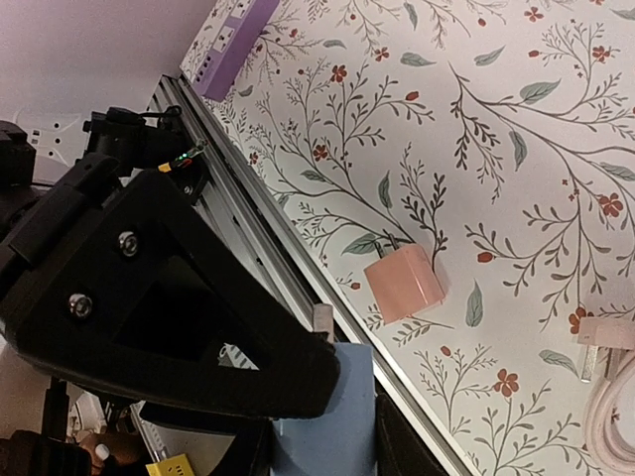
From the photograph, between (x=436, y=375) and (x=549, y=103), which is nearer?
(x=549, y=103)

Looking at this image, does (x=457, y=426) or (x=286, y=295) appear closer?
(x=457, y=426)

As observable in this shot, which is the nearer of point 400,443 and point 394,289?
point 400,443

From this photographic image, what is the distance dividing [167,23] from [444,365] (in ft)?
2.093

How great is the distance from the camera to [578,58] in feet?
0.522

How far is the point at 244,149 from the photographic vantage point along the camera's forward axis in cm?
36.7

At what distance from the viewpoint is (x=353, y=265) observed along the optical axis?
10.58 inches

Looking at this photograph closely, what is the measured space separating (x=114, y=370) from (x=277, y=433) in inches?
1.69

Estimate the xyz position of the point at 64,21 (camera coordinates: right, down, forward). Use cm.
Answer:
(-41.3, -35.0, 36.5)

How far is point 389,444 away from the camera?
0.068m

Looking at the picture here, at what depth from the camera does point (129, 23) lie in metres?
0.435

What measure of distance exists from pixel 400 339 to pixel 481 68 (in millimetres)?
209

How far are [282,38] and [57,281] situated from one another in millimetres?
367

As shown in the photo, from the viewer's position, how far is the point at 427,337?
226 millimetres

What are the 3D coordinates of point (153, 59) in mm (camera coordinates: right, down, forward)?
(-302, -324, 511)

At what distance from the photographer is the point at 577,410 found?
15.2cm

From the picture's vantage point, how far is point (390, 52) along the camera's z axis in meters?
0.254
